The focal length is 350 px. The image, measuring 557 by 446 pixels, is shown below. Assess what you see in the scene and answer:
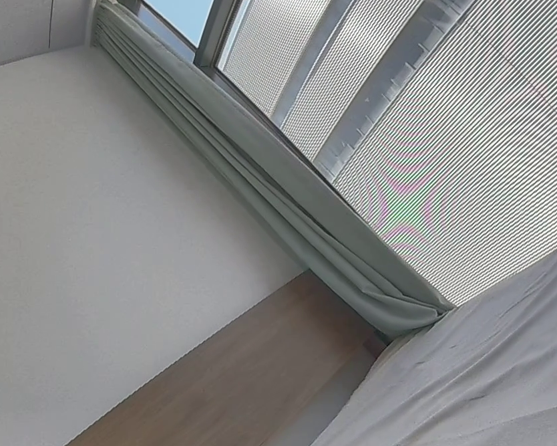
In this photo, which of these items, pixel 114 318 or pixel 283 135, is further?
pixel 283 135

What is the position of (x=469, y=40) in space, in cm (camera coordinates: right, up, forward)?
(54.5, 58.9, 94.2)

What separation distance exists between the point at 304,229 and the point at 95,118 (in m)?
1.193

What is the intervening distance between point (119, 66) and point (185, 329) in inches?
67.12

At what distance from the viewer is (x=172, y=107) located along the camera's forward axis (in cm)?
170.6

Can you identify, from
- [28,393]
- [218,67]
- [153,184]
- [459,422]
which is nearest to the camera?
[459,422]

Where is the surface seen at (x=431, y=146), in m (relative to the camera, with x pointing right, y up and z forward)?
(0.495, 0.275, 1.108)

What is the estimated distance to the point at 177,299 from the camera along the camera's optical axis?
4.025 ft

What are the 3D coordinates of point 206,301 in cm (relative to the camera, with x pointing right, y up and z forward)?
(-27.0, -27.5, 125.4)

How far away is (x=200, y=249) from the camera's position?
4.573 ft

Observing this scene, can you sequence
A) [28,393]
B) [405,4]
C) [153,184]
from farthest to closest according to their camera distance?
[153,184], [405,4], [28,393]

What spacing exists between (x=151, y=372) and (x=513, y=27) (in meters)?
1.508

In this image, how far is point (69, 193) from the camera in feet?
4.477

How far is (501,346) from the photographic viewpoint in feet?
1.814

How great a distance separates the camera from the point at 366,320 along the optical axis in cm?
127.6

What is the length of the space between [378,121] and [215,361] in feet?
3.301

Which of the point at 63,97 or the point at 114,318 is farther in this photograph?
the point at 63,97

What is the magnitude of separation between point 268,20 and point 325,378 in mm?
1501

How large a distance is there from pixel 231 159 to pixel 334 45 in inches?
23.96

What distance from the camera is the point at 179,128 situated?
1.715 meters

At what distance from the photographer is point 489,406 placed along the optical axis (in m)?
0.408

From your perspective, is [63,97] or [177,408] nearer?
[177,408]

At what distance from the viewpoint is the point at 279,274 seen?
1.438 metres
